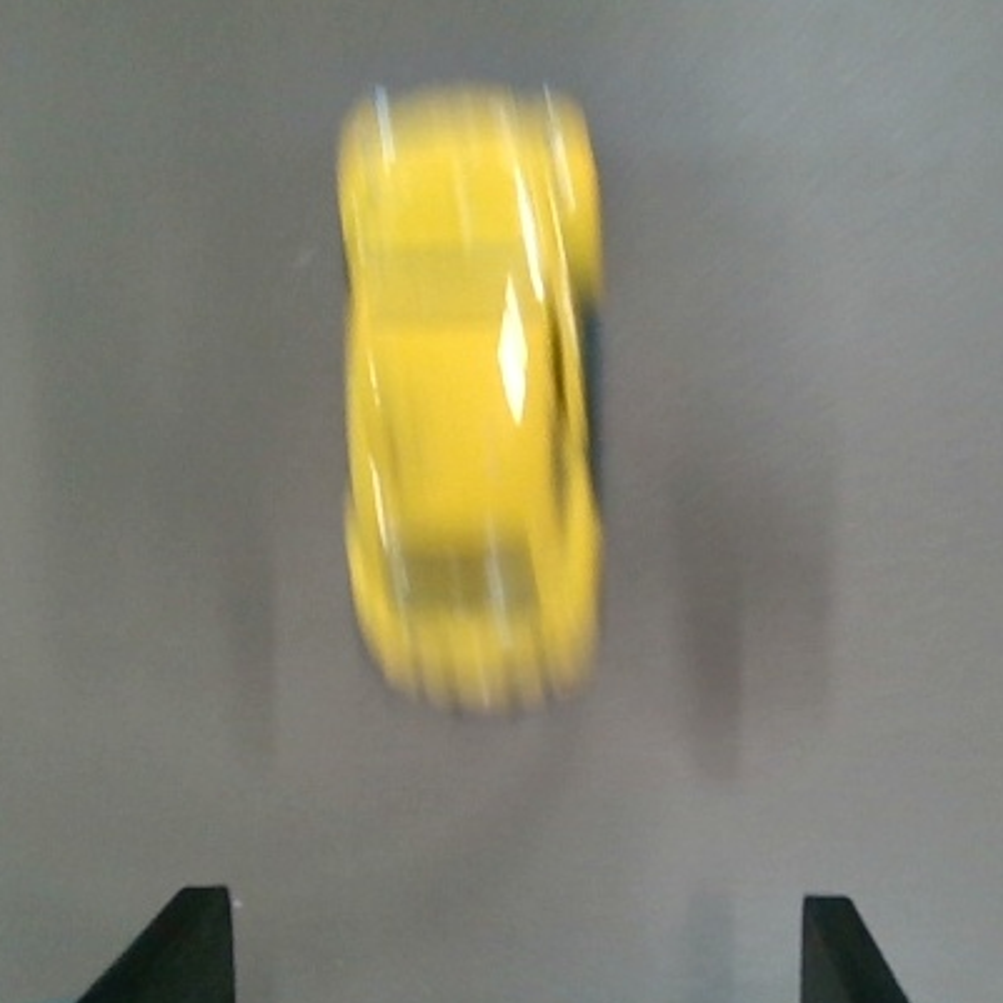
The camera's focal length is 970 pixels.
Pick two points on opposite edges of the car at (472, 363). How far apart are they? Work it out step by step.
Actual size ≈ 12.2 cm
Opposite edges: (467, 88), (480, 708)
Size in pixels = √((480 - 467)² + (708 - 88)²) = 620 px
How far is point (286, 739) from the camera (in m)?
0.20
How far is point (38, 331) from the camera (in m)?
0.20
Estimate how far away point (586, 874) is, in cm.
19.3
